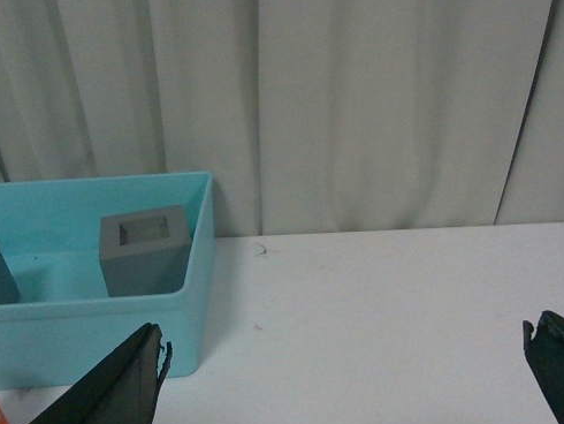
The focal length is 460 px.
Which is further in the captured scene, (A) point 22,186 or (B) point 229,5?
(A) point 22,186

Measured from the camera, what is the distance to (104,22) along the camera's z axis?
46.6 cm

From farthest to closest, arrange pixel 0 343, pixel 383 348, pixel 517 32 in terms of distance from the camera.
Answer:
pixel 517 32 > pixel 383 348 > pixel 0 343

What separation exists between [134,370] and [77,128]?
52.1 centimetres

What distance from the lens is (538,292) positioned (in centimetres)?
50.3

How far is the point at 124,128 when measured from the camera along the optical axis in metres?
0.53

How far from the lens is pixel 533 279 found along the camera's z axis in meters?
0.52

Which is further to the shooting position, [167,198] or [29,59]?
[167,198]

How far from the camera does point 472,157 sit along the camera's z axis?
0.56 m

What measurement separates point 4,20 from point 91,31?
82 mm

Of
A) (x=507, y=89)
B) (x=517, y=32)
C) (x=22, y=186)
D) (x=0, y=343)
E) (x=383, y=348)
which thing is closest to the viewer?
(x=0, y=343)

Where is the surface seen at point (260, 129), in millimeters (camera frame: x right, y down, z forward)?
(-24, -94, 531)

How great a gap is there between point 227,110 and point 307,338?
10.51 inches

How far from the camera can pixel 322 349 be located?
1.448 feet

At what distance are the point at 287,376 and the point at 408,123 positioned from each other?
1.056 feet

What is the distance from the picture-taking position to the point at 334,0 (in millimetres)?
461

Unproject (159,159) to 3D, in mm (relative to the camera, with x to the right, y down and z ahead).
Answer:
(-149, -64, 564)

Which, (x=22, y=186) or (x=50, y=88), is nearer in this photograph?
(x=50, y=88)

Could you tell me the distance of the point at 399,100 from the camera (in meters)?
0.53

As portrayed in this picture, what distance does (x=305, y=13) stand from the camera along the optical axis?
462 millimetres

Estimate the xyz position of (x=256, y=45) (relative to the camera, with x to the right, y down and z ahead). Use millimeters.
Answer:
(-27, -177, 494)

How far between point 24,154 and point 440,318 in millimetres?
517

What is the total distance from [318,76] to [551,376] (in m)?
0.44
